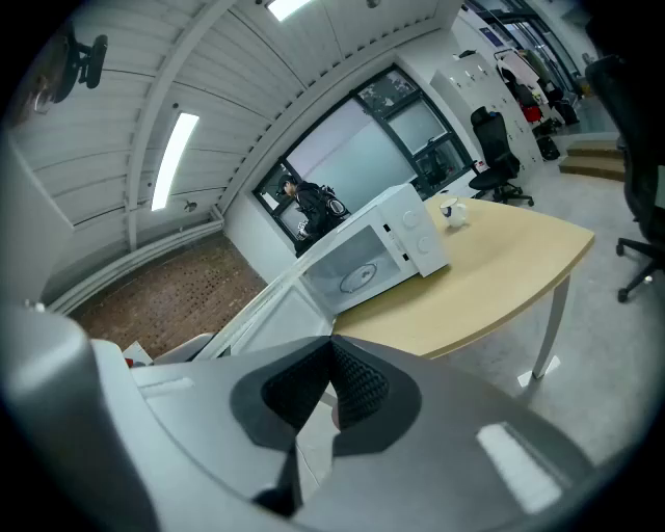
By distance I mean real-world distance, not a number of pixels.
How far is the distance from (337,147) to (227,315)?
146.54 inches

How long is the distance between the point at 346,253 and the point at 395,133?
2607mm

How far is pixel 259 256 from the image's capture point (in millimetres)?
3502

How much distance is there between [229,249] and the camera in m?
3.314

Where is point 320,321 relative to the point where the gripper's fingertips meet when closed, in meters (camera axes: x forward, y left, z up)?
(0.404, 0.037, -0.151)

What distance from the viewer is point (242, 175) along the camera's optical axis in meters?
2.611

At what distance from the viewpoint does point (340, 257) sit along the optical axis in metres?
0.772

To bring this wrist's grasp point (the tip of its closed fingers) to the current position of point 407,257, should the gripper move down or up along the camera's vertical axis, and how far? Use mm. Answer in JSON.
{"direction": "up", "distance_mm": 66}

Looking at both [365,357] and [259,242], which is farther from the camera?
[259,242]

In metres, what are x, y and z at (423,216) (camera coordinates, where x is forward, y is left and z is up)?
(0.343, -0.218, 0.109)

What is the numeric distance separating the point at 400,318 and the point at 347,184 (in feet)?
8.732

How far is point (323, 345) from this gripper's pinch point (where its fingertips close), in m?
0.012

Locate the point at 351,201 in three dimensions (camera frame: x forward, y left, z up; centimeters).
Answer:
(268.0, -32.4, 107.7)

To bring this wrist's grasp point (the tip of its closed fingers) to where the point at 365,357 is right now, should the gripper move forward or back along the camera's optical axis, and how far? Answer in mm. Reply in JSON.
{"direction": "back", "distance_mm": 29}

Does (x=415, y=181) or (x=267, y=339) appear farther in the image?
(x=415, y=181)

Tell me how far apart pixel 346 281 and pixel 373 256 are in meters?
0.173

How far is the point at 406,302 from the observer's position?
1.322ft

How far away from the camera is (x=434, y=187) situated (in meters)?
2.330

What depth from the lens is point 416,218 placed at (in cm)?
34.7

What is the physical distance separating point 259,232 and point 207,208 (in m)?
1.332

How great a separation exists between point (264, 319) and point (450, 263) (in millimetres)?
526

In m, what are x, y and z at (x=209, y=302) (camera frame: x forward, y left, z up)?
(2.449, 2.332, -0.780)

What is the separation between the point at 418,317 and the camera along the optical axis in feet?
1.102

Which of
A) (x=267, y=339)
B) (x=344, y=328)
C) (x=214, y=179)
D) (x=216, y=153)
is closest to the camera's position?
(x=267, y=339)

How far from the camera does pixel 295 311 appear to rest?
45.4 cm

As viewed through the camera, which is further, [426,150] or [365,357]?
[426,150]

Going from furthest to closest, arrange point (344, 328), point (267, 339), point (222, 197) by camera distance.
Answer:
1. point (222, 197)
2. point (344, 328)
3. point (267, 339)
